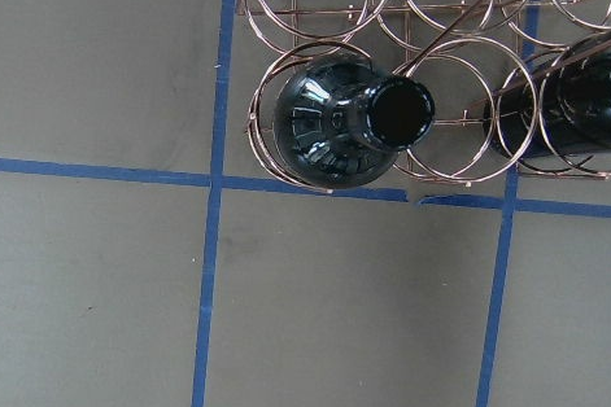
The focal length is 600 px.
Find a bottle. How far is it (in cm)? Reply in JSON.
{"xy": [334, 147], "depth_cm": 29.6}
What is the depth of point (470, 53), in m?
0.47
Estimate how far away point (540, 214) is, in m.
0.48
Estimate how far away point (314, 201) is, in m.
0.48
